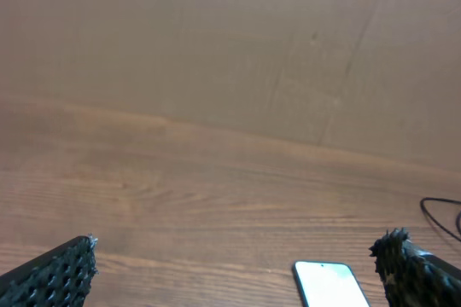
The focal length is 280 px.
left or right to line up w/ the phone?
right

Teleop check — nudging the hand 30 cm forward, would it still be short of the phone? Yes or no?
no

